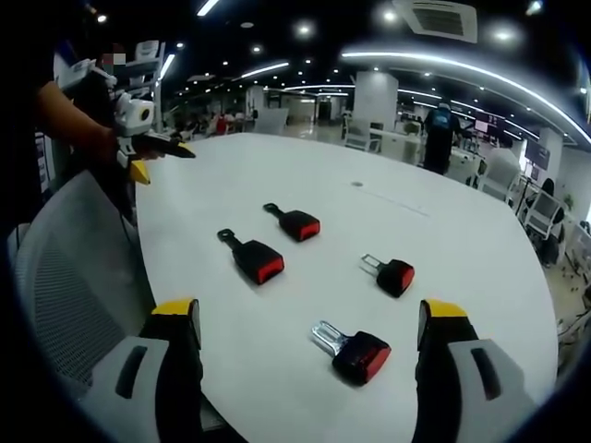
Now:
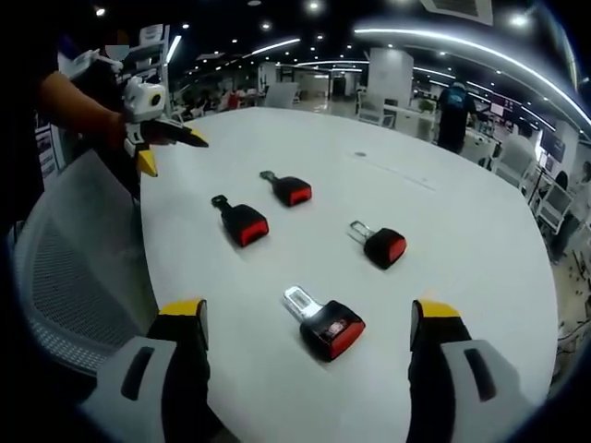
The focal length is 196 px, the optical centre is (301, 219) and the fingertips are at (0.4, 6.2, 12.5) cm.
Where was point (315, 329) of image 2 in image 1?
[348, 359]
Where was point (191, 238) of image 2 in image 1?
[201, 274]
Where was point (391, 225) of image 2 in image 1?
[398, 256]
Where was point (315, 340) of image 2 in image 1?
[348, 368]
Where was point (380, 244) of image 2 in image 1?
[393, 274]
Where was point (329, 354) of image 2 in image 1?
[363, 379]
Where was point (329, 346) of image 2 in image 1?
[364, 372]
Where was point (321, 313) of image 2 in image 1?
[351, 344]
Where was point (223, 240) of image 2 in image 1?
[238, 278]
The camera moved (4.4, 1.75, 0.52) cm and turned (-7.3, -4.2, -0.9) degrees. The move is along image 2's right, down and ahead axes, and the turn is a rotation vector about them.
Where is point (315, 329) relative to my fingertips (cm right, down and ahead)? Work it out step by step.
Same point in image 1: (348, 359)
Lens distortion: too large to triangulate
Depth ~ 15.8 cm
Right of the camera ~ 1.3 cm
Down from the camera ~ 10.1 cm
Offset = (right, down, depth) - fingertips = (1.3, 10.1, 15.8) - (0.4, 6.2, 12.5) = (0.9, 3.9, 3.3) cm
Between the fingers? no
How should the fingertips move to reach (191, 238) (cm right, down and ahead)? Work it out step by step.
Same point in image 1: (201, 274)
Lens distortion: too large to triangulate
Depth ~ 28.6 cm
Right of the camera ~ -18.0 cm
Down from the camera ~ 3.2 cm
Offset = (right, down, depth) - fingertips = (-18.0, 3.2, 28.6) - (0.4, 6.2, 12.5) = (-18.4, -3.0, 16.1) cm
Between the fingers? no
